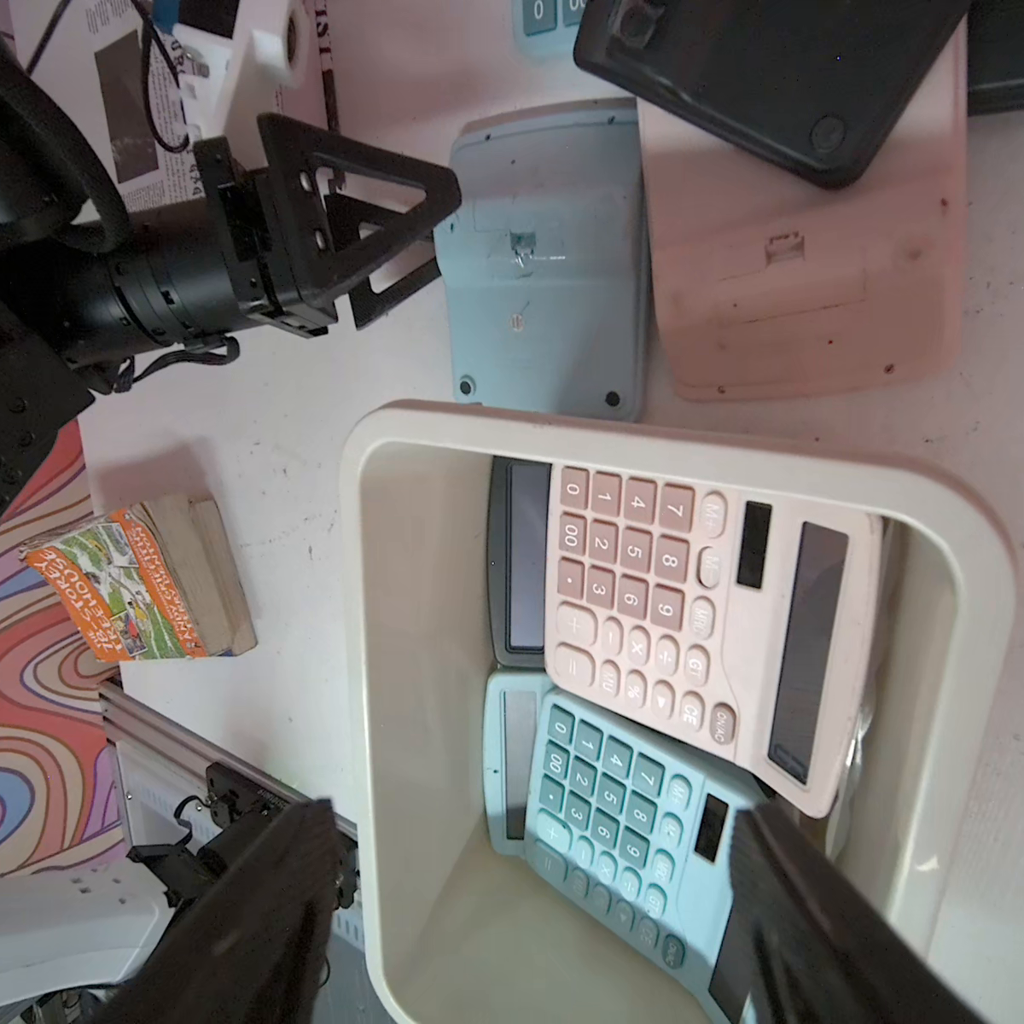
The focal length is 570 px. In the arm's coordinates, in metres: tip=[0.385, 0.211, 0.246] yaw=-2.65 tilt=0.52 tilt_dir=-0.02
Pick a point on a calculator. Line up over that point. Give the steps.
Calculator: at (712, 591)
Going straight down, the gripper lands at: (727, 562)
Gap right in the image ≈ -0.006 m
Gap up in the image ≈ -0.013 m
Image right, in the arm's axes = (cos(yaw), sin(yaw)) = (cos(-2.65), sin(-2.65)) = (-0.882, -0.472)
Image up, in the arm's axes = (-sin(yaw), cos(yaw)) = (0.472, -0.882)
Move = gap right * image right + gap up * image up = -0.006 * (-0.882, -0.472) + (-0.013) * (0.472, -0.882) = (-0.001, 0.014) m
New position = tip + move = (0.385, 0.211) + (-0.001, 0.014) = (0.384, 0.225) m
Distance to move = sqrt((-0.001)^2 + 0.014^2) = 0.014 m
Lined up to begin with (within 0.02 m)? 0.014 < 0.02, so yes
